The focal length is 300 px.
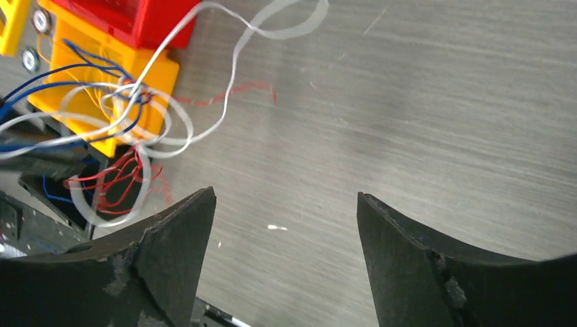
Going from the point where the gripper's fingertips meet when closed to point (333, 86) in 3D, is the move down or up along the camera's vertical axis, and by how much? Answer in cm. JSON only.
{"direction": "up", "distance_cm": 9.5}

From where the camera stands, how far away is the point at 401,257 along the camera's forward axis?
0.092 metres

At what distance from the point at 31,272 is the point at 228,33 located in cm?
32.5

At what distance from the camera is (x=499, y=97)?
0.247 metres

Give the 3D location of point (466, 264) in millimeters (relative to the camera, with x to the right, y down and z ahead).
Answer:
(36, 20, 59)

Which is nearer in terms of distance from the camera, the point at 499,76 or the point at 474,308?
the point at 474,308

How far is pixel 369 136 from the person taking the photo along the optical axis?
0.293m

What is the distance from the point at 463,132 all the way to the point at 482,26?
0.089m

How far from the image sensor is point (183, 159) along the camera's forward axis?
0.381 m

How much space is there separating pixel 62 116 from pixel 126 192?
0.117 meters

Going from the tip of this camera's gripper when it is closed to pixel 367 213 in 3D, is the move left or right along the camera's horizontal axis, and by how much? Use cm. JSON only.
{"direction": "right", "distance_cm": 3.7}

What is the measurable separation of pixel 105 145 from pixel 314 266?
0.885 feet

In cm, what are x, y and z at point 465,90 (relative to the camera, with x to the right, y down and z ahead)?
(15.3, -6.4, 25.6)

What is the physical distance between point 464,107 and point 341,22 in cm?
13.8

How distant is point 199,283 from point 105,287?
0.386 meters

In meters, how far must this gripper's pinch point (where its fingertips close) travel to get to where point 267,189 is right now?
0.198

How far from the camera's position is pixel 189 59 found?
13.81 inches

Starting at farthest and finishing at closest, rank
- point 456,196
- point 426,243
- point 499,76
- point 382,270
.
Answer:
1. point 456,196
2. point 499,76
3. point 382,270
4. point 426,243

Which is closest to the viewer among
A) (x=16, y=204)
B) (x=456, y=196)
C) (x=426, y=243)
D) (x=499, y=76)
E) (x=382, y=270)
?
(x=426, y=243)

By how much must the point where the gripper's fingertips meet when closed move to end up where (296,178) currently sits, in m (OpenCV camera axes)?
(0.010, -0.001, 0.180)

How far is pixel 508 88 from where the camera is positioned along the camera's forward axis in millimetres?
244

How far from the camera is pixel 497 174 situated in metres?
0.259

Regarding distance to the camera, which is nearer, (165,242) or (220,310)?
(165,242)

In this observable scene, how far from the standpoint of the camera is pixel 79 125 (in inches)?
13.13

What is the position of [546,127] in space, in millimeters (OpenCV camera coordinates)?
(211, -30, 240)

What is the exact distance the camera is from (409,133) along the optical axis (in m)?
0.279

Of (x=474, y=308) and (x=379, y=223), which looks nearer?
(x=474, y=308)
